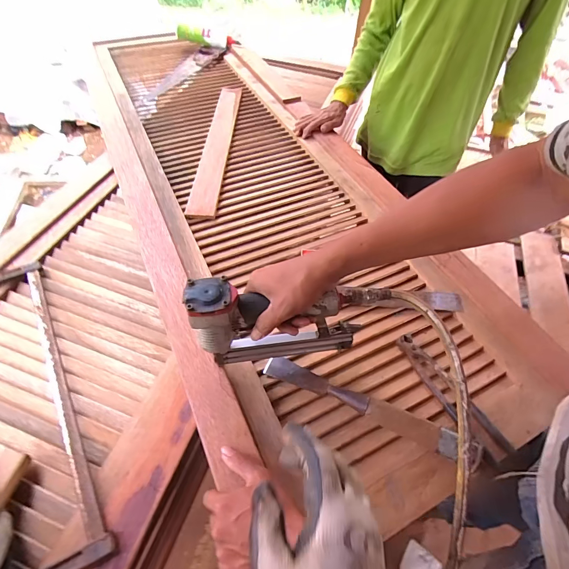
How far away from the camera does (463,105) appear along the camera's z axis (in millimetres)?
860

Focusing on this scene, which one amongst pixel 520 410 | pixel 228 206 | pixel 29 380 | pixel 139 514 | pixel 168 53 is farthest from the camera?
pixel 168 53

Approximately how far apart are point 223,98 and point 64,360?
926mm

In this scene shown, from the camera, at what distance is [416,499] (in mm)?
442

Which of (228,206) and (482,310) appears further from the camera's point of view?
(228,206)

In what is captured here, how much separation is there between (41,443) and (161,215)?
0.467 metres

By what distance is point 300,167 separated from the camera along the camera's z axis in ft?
2.975

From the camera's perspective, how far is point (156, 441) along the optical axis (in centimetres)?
51.7

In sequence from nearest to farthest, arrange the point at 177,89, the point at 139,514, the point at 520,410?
the point at 139,514
the point at 520,410
the point at 177,89

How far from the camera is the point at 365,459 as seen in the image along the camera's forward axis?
0.474 meters

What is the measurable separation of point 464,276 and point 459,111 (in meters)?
0.494

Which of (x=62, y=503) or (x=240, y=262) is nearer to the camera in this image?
(x=62, y=503)

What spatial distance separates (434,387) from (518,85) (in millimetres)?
850

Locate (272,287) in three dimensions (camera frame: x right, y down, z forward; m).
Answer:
(-0.015, 0.004, 0.403)

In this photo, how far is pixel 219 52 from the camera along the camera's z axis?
1.293 m

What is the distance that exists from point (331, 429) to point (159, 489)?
261 mm

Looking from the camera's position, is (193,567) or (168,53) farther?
(168,53)

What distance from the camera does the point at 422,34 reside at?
0.800 metres

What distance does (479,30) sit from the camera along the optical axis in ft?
2.454

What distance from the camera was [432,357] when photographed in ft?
1.865

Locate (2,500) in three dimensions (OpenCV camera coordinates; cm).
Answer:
(-37.9, 29.0, 44.9)

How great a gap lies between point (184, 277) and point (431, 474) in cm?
50.5

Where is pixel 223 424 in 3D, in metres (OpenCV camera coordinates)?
(-0.086, 0.199, 0.474)
